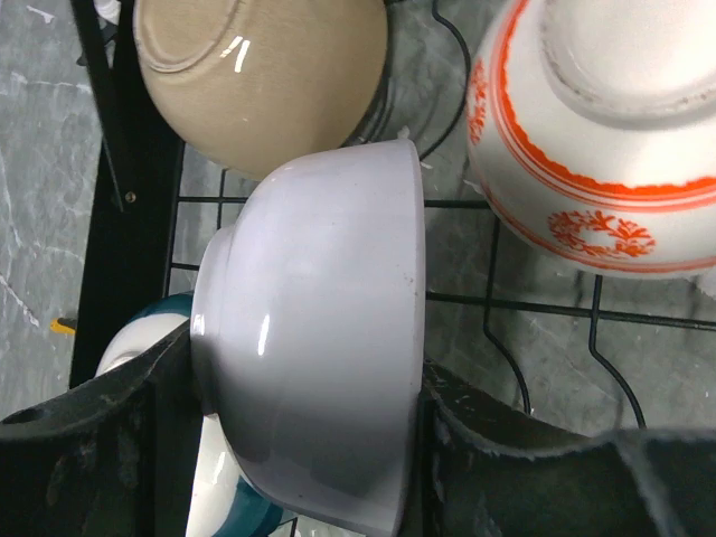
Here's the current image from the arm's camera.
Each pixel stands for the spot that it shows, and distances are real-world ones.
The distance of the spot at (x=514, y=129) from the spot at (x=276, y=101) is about 0.09 m.
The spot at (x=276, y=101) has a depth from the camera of 0.19 m.
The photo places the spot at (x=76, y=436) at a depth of 0.06 m.
